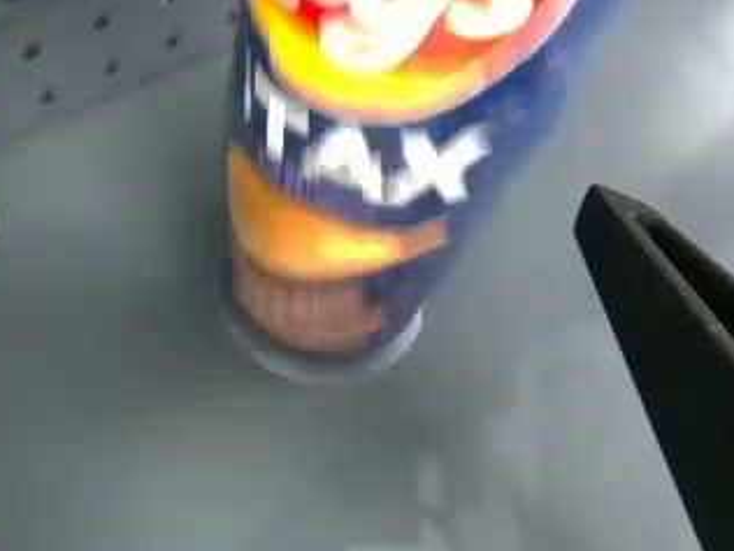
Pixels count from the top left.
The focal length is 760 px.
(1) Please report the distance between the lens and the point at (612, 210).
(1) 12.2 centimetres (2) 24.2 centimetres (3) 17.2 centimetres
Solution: (1)
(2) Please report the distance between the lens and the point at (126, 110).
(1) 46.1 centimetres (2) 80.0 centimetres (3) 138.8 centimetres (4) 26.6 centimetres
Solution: (4)
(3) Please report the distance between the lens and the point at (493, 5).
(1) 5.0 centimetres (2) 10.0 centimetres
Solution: (2)
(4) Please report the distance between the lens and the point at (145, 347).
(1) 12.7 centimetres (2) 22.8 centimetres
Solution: (2)
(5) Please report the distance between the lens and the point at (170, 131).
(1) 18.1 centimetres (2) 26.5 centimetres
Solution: (2)
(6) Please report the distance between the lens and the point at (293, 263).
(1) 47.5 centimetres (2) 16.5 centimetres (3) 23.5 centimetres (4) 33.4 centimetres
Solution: (2)
